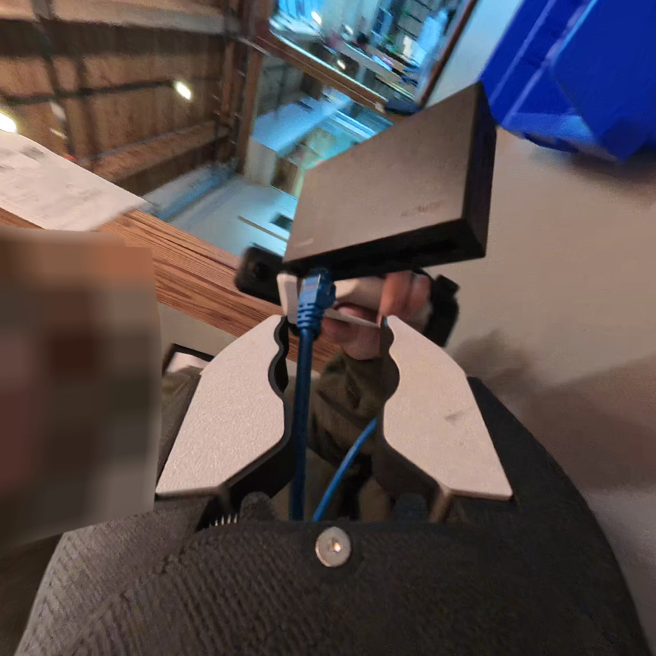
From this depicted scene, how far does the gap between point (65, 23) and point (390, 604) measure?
3.962 metres

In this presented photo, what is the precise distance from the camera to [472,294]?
1.138ft

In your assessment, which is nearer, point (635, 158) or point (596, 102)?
point (596, 102)

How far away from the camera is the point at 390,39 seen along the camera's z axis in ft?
16.767

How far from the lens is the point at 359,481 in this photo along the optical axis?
397 millimetres

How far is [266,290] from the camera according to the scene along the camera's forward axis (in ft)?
0.943

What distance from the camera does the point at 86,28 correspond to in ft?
8.566

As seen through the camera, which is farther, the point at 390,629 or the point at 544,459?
the point at 544,459

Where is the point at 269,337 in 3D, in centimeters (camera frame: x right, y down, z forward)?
(-2.2, 0.4, 11.0)

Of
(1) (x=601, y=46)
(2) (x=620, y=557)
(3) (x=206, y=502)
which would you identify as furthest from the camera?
(1) (x=601, y=46)

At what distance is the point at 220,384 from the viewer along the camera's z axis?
8.9 centimetres

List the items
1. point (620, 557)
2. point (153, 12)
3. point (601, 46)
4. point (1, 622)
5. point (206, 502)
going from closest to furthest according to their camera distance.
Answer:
point (206, 502), point (620, 557), point (601, 46), point (1, 622), point (153, 12)

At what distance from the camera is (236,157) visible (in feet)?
16.508

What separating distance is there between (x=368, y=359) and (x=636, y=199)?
0.726 ft

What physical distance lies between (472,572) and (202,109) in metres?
5.819

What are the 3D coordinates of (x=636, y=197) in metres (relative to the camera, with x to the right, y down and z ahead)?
(0.204, -0.086, 0.199)

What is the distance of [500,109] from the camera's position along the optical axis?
0.331 m

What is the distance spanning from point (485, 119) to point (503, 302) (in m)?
0.216

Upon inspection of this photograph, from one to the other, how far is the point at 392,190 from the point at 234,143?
606.5 cm

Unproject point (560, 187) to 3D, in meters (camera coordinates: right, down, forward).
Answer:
(0.216, -0.130, 0.281)

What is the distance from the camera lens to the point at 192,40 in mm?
3794

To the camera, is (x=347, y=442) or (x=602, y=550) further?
(x=347, y=442)

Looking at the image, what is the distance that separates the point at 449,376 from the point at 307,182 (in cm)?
11.6
